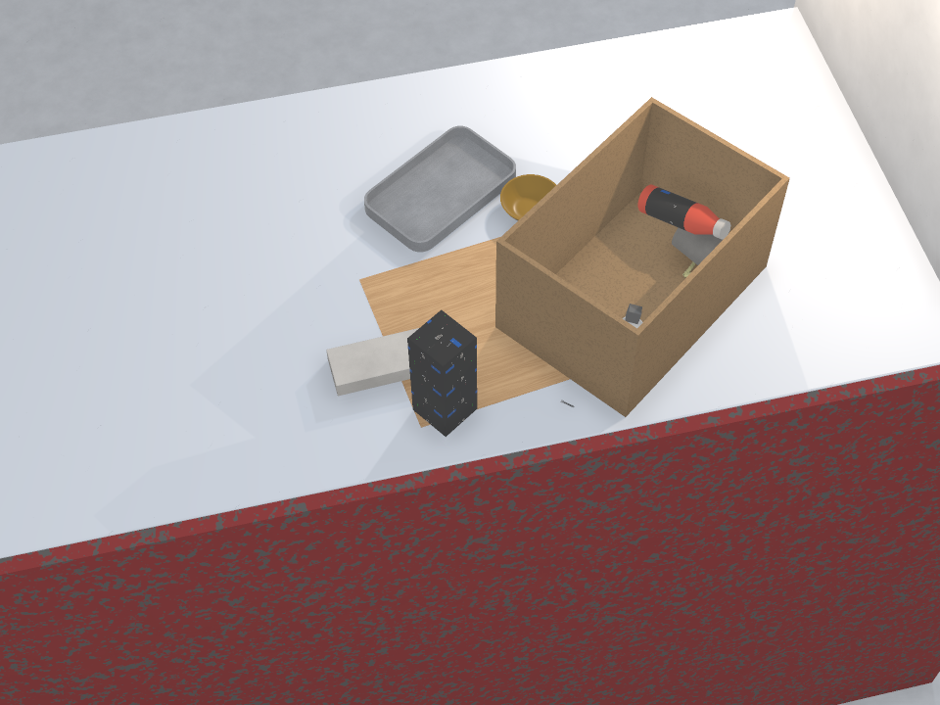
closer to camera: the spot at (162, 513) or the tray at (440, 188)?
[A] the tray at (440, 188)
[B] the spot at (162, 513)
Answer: B
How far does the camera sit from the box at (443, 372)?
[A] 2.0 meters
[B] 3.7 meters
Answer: A
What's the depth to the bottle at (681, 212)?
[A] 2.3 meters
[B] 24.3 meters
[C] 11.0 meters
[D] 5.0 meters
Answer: A
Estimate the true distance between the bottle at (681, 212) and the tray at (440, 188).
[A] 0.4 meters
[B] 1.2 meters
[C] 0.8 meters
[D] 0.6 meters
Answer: A
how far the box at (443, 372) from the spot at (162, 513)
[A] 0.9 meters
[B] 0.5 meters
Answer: B
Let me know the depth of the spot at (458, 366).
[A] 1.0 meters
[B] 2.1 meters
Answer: B
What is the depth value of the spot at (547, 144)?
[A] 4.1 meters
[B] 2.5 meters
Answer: B
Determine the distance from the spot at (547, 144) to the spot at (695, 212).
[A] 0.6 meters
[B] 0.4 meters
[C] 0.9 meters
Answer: B
